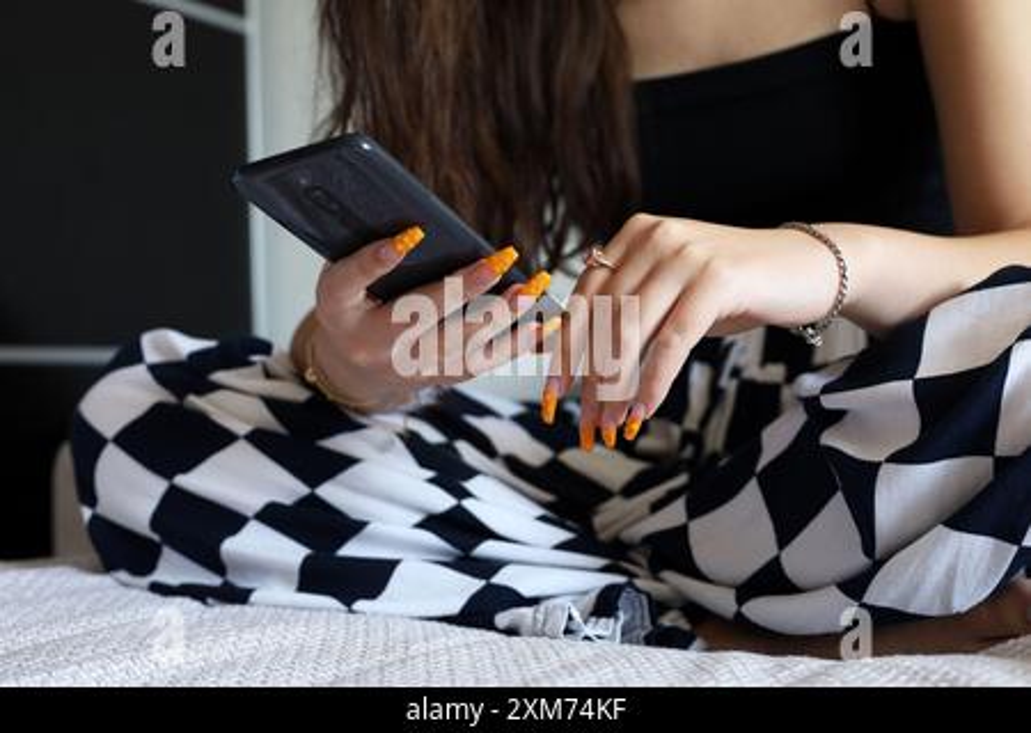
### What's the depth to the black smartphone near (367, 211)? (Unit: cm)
74.8

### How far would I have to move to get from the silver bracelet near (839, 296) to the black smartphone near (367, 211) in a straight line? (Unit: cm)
22.8

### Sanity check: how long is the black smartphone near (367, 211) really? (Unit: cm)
15.5

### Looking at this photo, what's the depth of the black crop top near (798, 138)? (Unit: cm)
106.8

